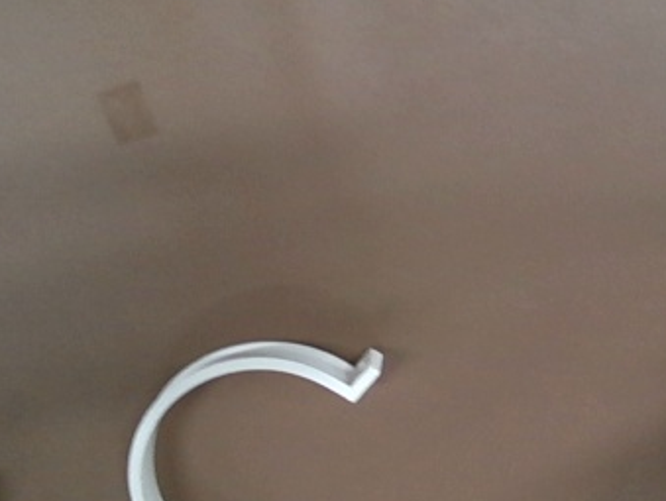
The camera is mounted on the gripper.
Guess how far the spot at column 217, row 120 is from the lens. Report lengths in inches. 16.5
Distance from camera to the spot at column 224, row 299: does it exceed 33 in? Nope.
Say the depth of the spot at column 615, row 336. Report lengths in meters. 0.437
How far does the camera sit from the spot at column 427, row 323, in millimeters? 441
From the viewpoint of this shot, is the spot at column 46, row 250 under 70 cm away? Yep.
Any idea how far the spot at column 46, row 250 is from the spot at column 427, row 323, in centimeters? 21.8
